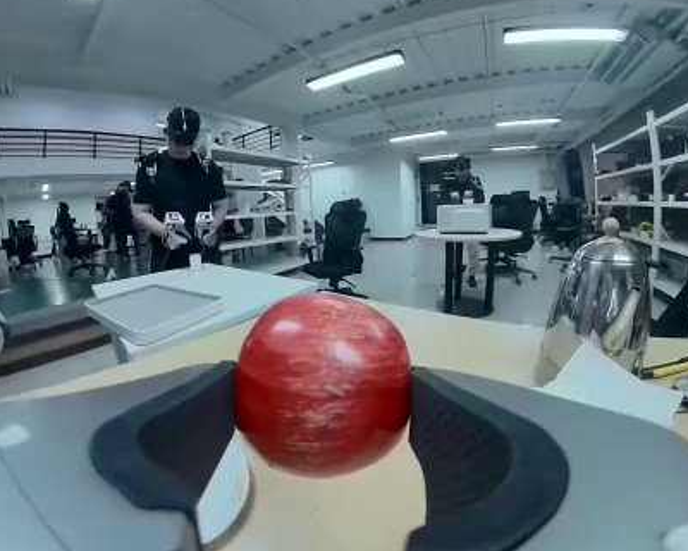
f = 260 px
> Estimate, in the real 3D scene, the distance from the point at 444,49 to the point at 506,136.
I get 11.0 ft.
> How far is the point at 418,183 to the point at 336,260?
Close to 12.5 ft.
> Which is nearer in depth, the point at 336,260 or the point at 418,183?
The point at 336,260 is closer to the camera.
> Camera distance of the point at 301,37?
Estimated at 6.6 ft.
